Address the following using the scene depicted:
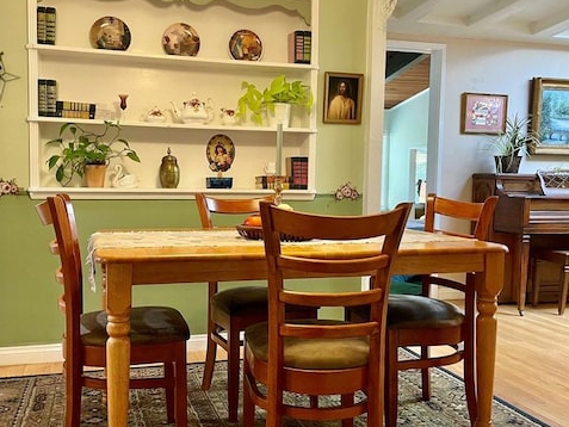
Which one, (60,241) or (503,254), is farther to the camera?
(503,254)

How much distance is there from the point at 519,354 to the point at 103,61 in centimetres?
298

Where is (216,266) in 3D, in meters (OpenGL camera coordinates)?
(-0.21, -0.16, -1.64)

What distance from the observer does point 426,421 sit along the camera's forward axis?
233cm

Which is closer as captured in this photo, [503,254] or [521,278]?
[503,254]

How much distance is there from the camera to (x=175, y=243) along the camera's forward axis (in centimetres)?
183

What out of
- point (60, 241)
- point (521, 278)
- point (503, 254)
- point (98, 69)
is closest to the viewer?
point (60, 241)

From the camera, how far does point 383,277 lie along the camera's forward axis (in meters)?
1.58

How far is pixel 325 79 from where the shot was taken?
132 inches

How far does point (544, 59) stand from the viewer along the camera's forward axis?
199 inches

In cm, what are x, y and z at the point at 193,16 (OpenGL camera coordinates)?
(-55, 119, -321)

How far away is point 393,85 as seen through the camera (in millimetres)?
8609

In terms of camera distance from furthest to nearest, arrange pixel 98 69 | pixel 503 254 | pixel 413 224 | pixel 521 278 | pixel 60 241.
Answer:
pixel 413 224, pixel 521 278, pixel 98 69, pixel 503 254, pixel 60 241

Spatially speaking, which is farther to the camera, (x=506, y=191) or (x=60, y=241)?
(x=506, y=191)

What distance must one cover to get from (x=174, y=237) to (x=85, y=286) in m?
1.32

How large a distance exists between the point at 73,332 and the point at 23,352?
1.45m

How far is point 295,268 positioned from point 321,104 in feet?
6.75

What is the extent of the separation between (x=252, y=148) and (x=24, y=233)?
56.3 inches

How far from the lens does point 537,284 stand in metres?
4.61

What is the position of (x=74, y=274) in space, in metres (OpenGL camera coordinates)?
(-0.67, -0.20, -1.69)

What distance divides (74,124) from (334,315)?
199 cm

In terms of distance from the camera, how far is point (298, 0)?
3.28 metres

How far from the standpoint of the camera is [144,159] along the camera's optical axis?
3.19 m
